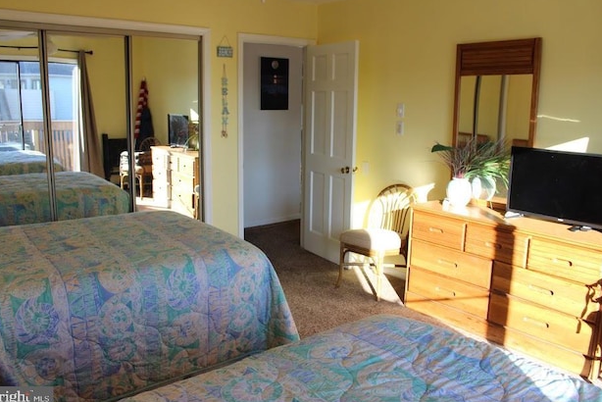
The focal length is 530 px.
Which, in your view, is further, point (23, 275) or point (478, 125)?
point (478, 125)

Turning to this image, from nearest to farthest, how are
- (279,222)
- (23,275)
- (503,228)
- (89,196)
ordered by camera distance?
(23,275) → (503,228) → (89,196) → (279,222)

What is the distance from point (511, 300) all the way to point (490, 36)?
1898 millimetres

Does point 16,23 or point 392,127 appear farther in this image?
point 392,127

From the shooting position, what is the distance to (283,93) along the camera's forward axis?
643 centimetres

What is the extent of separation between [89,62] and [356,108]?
225cm

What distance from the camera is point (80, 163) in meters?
4.24

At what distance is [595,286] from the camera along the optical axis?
296cm

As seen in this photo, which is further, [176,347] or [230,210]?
[230,210]

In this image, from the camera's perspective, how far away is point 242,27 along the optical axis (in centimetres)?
482

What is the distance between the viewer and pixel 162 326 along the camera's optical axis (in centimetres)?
245

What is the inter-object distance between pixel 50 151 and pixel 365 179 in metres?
2.71

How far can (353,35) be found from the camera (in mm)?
4951

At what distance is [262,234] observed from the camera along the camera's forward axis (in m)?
6.11

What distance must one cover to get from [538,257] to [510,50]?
4.82ft

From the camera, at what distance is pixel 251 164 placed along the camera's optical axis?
6.35 meters

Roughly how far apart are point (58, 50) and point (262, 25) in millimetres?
1832

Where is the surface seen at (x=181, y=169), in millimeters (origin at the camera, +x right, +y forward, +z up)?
(-1069, 4722, 286)

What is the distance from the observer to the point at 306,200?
17.9 ft

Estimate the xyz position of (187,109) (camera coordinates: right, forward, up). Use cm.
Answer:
(-101, 469, 82)

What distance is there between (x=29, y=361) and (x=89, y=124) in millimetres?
2511

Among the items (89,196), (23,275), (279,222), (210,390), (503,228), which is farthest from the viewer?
(279,222)

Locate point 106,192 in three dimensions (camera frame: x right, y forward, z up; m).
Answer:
(-1.59, 4.30, 0.07)
